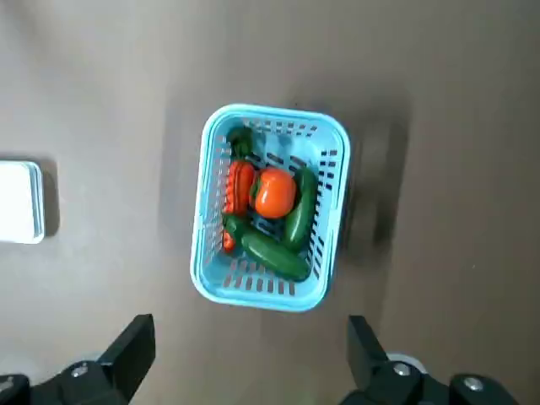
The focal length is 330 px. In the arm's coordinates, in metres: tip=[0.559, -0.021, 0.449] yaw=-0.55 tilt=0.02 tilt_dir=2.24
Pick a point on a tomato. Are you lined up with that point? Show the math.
Tomato: at (273, 193)
Going straight down, the gripper lands at: (271, 213)
Gap right in the image ~ 0.003 m
Gap up in the image ~ 0.033 m
Image right, in the arm's axes = (cos(yaw), sin(yaw)) = (cos(-0.55), sin(-0.55)) = (0.853, -0.523)
Image up, in the arm's axes = (-sin(yaw), cos(yaw)) = (0.523, 0.853)
Move = gap right * image right + gap up * image up = 0.003 * (0.853, -0.523) + 0.033 * (0.523, 0.853) = (0.020, 0.027) m
New position = tip + move = (0.559, -0.021) + (0.020, 0.027) = (0.579, 0.006) m
Length of the move = sqrt(0.020**2 + 0.027**2) = 0.034 m
Lined up (within 0.02 m)? 0.034 >= 0.02, so no
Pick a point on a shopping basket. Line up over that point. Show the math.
Shopping basket: at (330, 161)
Going straight down, the gripper lands at: (271, 213)
Gap right in the image ~ 0.090 m
Gap up in the image ~ 0.081 m
Image right, in the arm's axes = (cos(yaw), sin(yaw)) = (cos(-0.55), sin(-0.55)) = (0.853, -0.523)
Image up, in the arm's axes = (-sin(yaw), cos(yaw)) = (0.523, 0.853)
Move = gap right * image right + gap up * image up = 0.090 * (0.853, -0.523) + 0.081 * (0.523, 0.853) = (0.119, 0.022) m
New position = tip + move = (0.559, -0.021) + (0.119, 0.022) = (0.678, 0.001) m
Length of the move = sqrt(0.119**2 + 0.022**2) = 0.121 m
Lined up already (within 0.02 m)? 0.121 >= 0.02, so no
